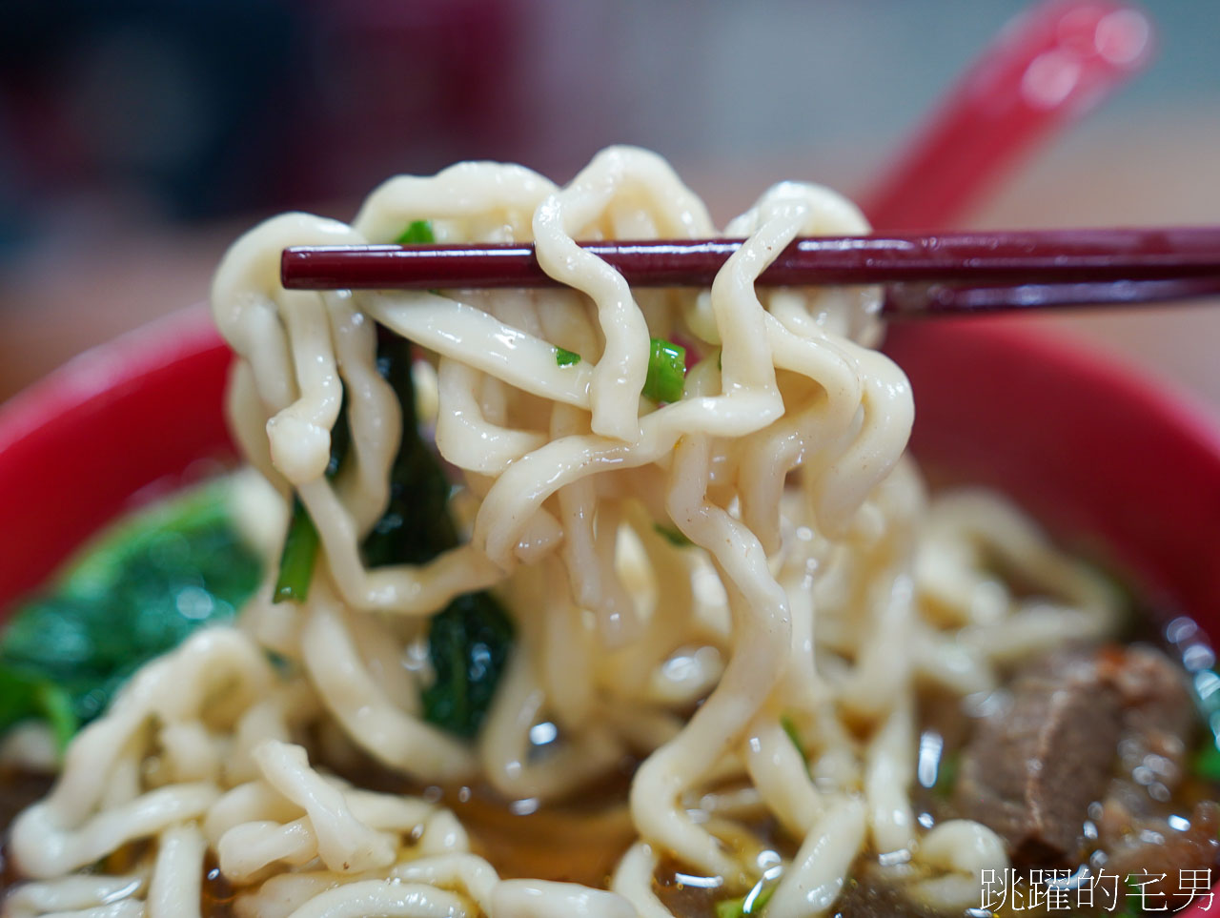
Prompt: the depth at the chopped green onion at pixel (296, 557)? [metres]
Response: I'd estimate 0.184 m.

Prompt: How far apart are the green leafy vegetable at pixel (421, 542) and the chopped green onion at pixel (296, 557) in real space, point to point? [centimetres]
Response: Close to 1.8 cm.

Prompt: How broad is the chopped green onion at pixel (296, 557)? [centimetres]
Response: roughly 0.4 cm

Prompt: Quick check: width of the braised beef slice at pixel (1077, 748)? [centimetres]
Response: Approximately 2.9 cm.

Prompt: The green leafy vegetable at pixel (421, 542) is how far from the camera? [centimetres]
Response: Its depth is about 19.6 cm.

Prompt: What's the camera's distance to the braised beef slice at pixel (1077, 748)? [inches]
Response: 7.9 in, roughly.

